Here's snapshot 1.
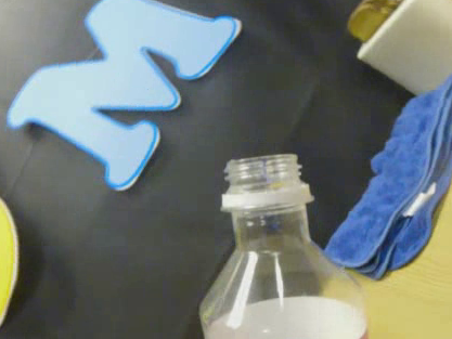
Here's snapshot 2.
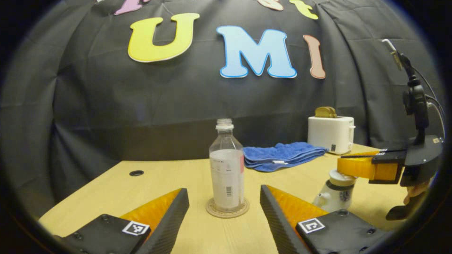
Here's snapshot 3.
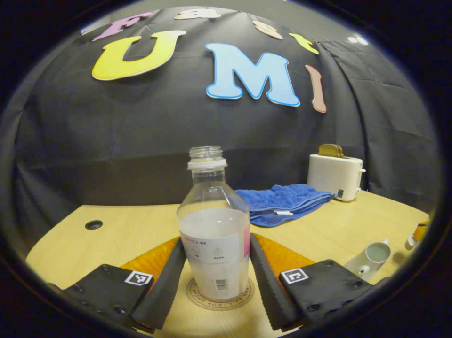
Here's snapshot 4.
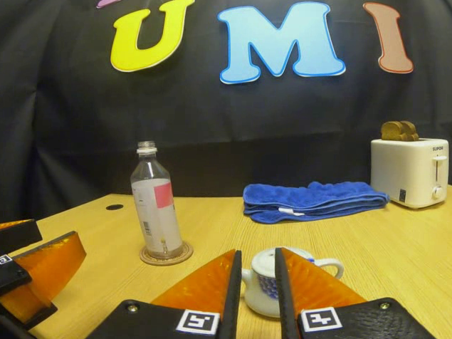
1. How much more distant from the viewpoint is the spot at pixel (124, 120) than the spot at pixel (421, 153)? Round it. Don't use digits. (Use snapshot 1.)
thirteen centimetres
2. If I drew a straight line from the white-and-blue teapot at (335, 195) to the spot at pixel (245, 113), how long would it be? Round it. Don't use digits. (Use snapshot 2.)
fifty centimetres
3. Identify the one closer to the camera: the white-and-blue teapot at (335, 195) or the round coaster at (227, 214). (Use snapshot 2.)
the white-and-blue teapot
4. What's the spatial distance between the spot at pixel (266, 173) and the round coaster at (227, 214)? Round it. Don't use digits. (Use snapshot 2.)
twenty-five centimetres
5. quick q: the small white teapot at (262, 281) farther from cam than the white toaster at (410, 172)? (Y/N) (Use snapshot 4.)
N
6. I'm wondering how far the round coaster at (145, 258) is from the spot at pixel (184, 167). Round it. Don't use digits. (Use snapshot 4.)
forty-two centimetres
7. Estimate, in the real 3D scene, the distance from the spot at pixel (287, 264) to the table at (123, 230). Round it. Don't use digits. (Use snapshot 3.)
thirty-seven centimetres
